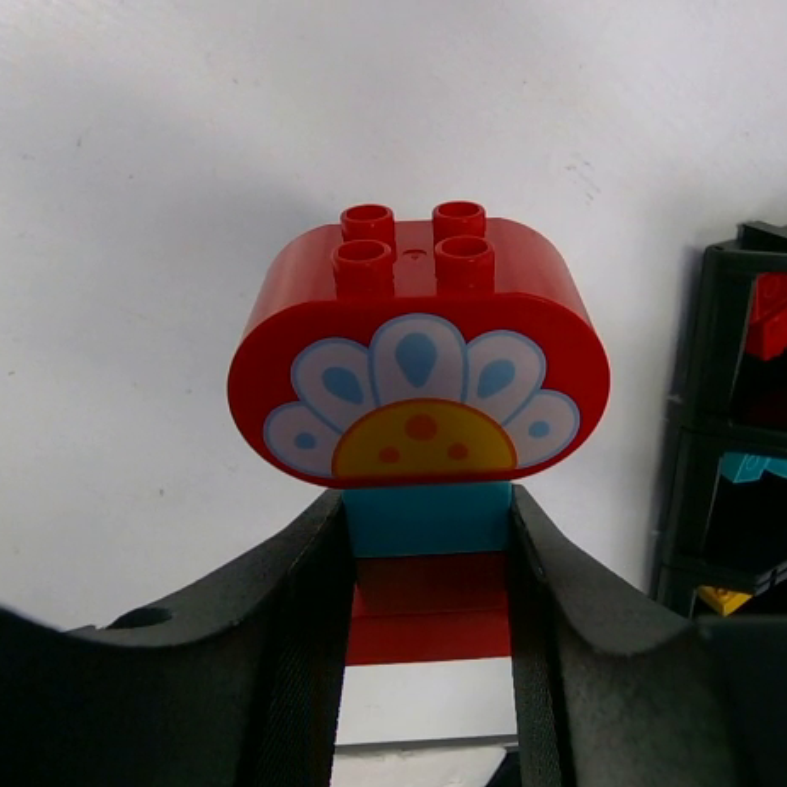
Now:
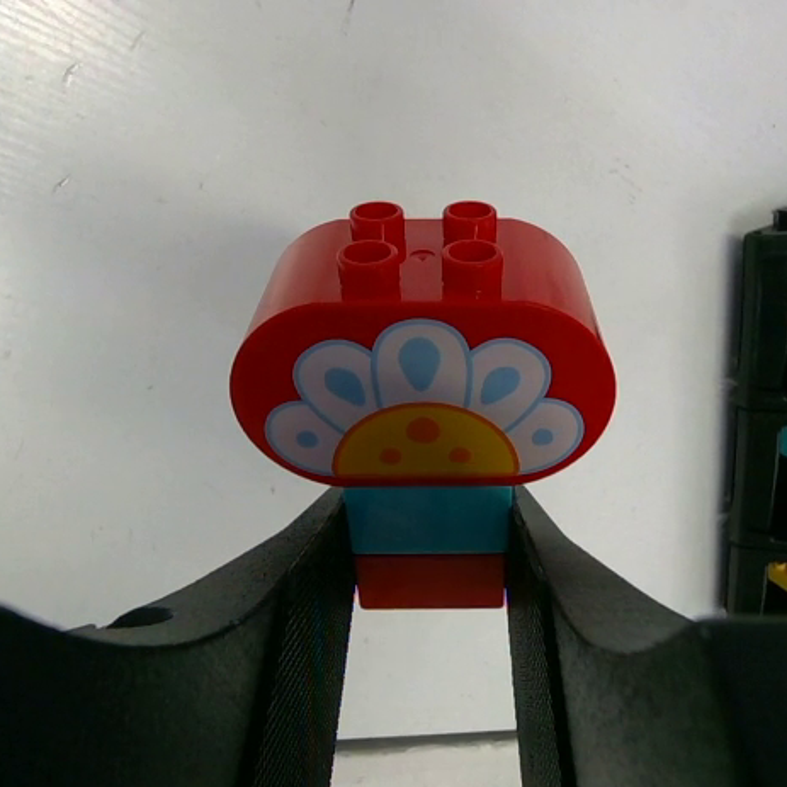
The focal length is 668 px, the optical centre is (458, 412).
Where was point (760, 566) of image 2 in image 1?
[689, 588]
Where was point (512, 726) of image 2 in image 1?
[421, 739]
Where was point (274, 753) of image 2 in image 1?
on the gripper
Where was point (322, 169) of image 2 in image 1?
[231, 134]
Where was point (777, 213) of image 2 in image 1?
[742, 227]
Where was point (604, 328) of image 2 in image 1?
hidden
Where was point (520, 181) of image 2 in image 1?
[466, 169]
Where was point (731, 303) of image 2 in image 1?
[685, 318]
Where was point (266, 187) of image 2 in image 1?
[161, 150]
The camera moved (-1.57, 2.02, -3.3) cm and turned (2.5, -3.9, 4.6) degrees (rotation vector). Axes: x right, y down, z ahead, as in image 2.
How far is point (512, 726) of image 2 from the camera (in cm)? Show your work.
Match in image 1: (421, 739)
Lens distortion: small
Without the rotation = (421, 739) rotated by (-2.5, 3.9, -4.6) degrees = (494, 776)
Shift in y = 776 - 726 = 50 px
Pixels from centre = 776 - 412 = 364 px
Depth = (focal length * move down - pixels from centre * move ahead) / shift = (668 * 2.02 - 364 * (-3.3)) / 50 = (1349.36 - (-1201.2)) / 50 = 2550.56 / 50 = 51.0 cm
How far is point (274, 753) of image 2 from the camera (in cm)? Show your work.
Match in image 1: it moves with the camera, so can't triangulate
Estimated depth ≈ 7.8 cm
